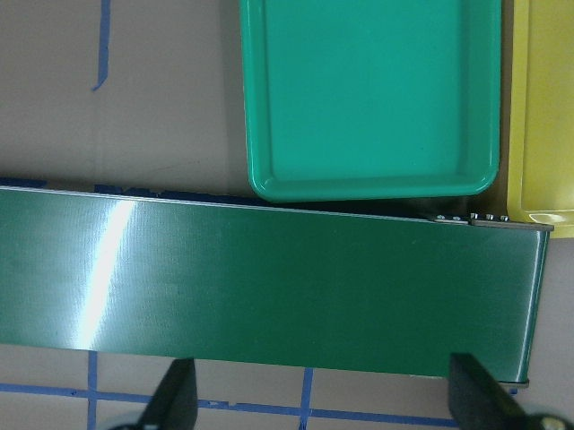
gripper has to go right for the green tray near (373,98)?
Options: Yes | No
Yes

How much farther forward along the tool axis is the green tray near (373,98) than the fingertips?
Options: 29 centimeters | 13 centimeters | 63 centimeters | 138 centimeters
29 centimeters

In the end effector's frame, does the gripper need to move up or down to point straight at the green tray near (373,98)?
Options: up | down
up

